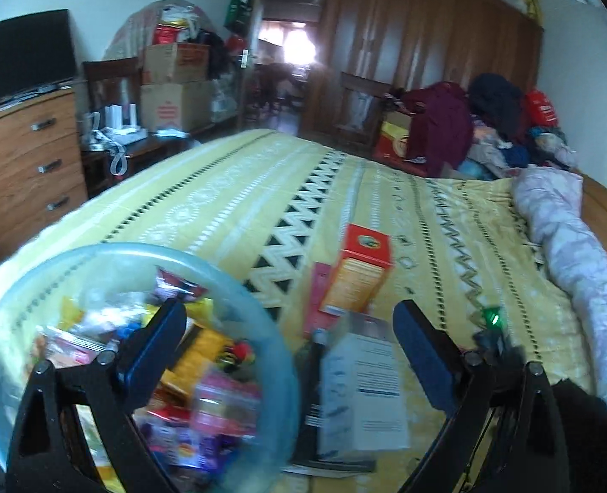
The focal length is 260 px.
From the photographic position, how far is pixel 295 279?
19.20 inches

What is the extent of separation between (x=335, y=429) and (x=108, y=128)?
1.551m

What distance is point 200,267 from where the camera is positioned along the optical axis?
29.1 cm

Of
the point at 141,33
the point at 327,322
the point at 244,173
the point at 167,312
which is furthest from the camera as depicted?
the point at 141,33

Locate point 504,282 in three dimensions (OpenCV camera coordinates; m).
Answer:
(0.640, 0.120, 0.639)

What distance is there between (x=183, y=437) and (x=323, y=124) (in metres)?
2.150

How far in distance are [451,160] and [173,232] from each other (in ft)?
5.386

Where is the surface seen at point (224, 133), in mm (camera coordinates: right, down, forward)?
(-613, -886, 1846)

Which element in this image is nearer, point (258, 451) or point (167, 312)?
point (167, 312)

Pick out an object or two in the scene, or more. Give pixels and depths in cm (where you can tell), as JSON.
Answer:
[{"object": "wooden dresser", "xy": [10, 163]}, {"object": "white box", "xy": [368, 392], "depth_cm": 20.2}, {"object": "patterned yellow bed cover", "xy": [273, 201], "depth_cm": 68.5}, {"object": "orange-red box", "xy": [358, 274], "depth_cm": 35.7}, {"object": "flat pink packet", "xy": [318, 291]}, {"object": "rolled pale quilt", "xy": [566, 252]}]

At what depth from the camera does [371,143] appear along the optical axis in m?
1.793

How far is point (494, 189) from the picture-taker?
1.123 meters

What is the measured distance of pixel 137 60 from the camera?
3.522 ft

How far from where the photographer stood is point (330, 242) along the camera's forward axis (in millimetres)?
607

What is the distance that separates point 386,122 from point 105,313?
70.52 inches

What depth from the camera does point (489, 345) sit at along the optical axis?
31.6cm

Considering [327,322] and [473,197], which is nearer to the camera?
[327,322]

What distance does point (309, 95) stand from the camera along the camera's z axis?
73.27 inches
